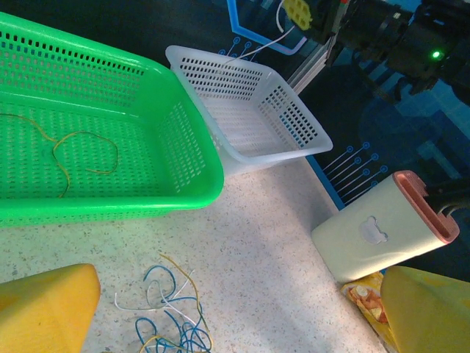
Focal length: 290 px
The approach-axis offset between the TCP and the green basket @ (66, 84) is 35.1 cm.
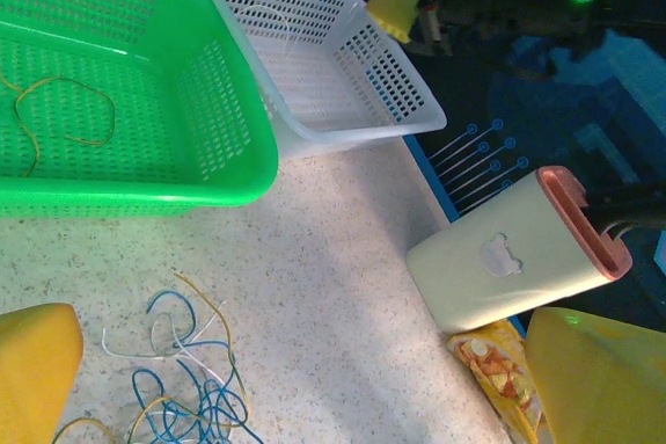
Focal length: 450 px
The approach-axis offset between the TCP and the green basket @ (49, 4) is 36.7 cm.
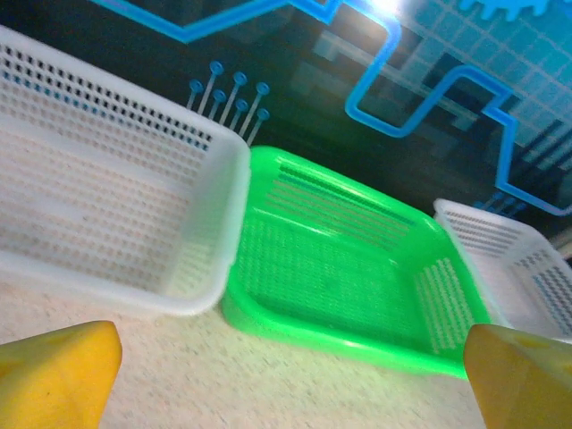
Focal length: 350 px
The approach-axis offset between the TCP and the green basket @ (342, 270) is 36.5 cm.
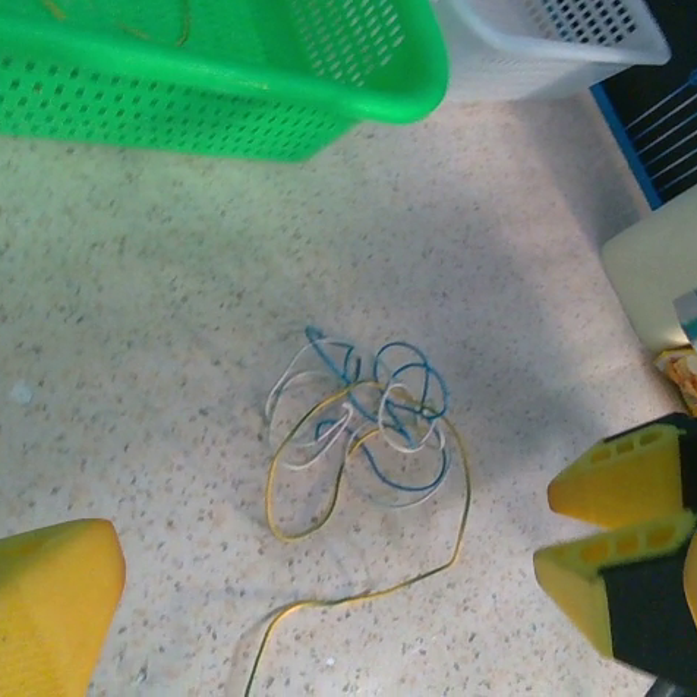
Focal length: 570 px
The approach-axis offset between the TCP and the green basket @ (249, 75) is 17.9 cm.
